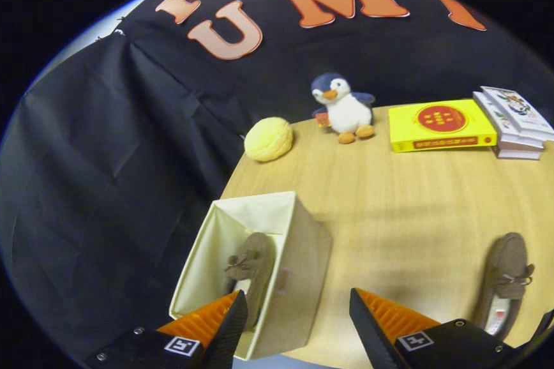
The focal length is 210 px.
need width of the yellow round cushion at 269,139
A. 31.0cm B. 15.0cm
B. 15.0cm
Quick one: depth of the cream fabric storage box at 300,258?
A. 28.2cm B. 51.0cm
A. 28.2cm
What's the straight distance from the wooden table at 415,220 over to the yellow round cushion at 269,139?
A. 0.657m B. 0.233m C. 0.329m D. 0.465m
D. 0.465m
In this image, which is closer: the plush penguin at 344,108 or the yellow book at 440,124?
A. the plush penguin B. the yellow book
B. the yellow book
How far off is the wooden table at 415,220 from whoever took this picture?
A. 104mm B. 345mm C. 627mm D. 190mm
B. 345mm
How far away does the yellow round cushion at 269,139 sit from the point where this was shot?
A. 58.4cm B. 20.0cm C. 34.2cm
A. 58.4cm
